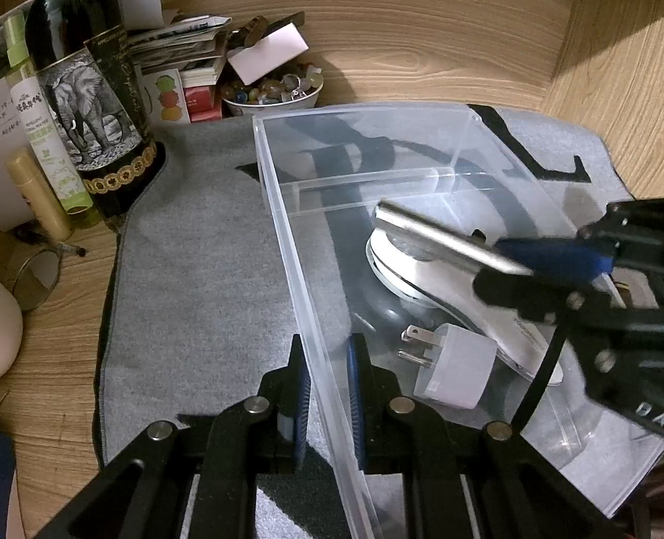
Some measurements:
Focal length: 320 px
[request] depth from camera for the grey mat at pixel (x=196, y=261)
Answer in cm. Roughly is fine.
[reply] 20 cm
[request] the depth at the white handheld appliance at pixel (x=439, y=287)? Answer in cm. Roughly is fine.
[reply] 16 cm
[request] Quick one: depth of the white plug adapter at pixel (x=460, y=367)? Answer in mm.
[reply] 132 mm
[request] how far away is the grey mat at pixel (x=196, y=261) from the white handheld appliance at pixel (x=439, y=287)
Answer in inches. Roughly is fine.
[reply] 6 in
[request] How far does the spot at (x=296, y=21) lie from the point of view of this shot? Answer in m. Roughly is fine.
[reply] 0.24 m
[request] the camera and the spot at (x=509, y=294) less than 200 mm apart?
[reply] Yes
